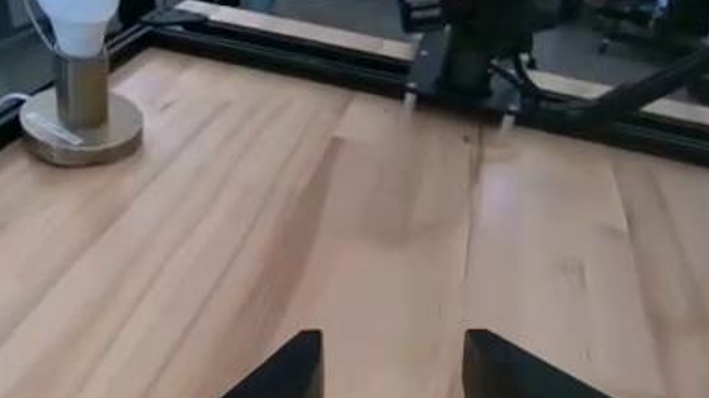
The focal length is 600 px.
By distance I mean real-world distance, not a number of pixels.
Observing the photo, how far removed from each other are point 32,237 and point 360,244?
23.1 cm

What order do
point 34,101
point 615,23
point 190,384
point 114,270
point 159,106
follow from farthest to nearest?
point 615,23
point 159,106
point 34,101
point 114,270
point 190,384

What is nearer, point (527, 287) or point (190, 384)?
point (190, 384)

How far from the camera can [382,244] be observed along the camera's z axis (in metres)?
0.459

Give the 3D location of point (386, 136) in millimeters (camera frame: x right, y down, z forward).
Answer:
(31, -60, 606)

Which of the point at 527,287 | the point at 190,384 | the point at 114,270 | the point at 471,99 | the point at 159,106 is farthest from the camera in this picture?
the point at 471,99

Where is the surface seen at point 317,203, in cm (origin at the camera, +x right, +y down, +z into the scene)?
(-3.1, 0.5, 49.2)

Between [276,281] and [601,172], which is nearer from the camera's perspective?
[276,281]

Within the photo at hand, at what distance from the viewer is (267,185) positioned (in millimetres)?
506

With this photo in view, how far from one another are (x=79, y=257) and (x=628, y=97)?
55.6 centimetres

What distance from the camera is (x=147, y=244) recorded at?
0.420m

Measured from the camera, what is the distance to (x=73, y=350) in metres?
0.334

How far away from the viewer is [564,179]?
0.585 meters

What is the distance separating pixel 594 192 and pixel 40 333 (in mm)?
478

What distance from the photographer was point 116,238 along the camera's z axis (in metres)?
0.421

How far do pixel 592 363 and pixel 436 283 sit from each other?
0.380ft

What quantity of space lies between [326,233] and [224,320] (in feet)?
0.390

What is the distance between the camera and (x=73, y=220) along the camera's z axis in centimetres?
43.0

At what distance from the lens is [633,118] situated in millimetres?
686

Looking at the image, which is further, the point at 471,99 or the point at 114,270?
the point at 471,99

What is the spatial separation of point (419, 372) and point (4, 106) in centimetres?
41.0

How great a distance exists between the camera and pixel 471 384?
3.84 inches

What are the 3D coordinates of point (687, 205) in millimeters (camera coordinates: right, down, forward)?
(317, 7, 579)
